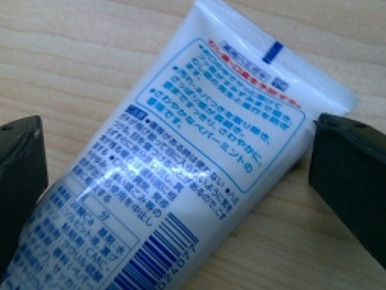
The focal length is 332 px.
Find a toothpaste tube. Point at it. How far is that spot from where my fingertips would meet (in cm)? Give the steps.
Where the fingertips would meet: pixel (177, 126), depth ≈ 11.2 cm
Toothpaste tube: pixel (187, 176), depth ≈ 8.8 cm
Forward = object depth - fingertip depth = 8.8 - 11.2 = -2.4 cm
Right of the fingertips ≈ 0.1 cm
Down from the fingertips ≈ 1.2 cm
Distance = sqrt(forward^2 + right^2 + down^2) = sqrt((-2.4)^2 + 0.1^2 + 1.2^2) = 2.7 cm
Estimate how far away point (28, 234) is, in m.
0.074
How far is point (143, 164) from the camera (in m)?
0.089
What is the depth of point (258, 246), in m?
0.101
